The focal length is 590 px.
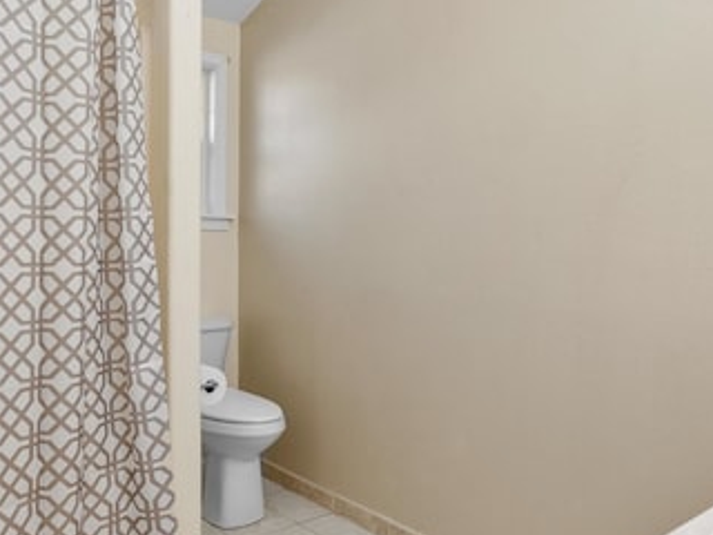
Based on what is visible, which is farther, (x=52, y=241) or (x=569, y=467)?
(x=569, y=467)

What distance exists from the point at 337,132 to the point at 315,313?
29.0 inches

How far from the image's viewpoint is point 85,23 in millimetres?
1442

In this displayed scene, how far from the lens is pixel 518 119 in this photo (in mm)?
1890

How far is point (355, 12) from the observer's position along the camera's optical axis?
226 centimetres

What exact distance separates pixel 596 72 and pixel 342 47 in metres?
0.95

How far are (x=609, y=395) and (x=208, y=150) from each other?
1.87 m

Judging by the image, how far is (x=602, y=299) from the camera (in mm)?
1777

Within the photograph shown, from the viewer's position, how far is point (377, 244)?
2.25 meters

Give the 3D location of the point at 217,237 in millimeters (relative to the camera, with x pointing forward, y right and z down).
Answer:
(2742, -678, -145)

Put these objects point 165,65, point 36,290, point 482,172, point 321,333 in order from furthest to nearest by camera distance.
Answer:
point 321,333, point 482,172, point 165,65, point 36,290

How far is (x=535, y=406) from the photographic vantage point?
1898 mm

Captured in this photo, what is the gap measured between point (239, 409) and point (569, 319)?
1.15m

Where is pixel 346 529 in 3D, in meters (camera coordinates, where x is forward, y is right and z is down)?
(2.30, -0.07, 0.97)

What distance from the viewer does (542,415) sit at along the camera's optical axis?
1888 millimetres

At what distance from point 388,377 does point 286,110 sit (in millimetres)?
1198

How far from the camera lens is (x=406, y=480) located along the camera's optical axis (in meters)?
2.20

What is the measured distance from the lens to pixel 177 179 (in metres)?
1.66

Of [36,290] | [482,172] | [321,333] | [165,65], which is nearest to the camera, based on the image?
[36,290]

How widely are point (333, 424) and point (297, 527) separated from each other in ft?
1.32

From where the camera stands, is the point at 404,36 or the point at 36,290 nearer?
the point at 36,290

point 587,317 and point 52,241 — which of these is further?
point 587,317

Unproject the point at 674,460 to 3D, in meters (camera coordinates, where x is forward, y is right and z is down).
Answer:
(1.68, 0.74, 0.46)
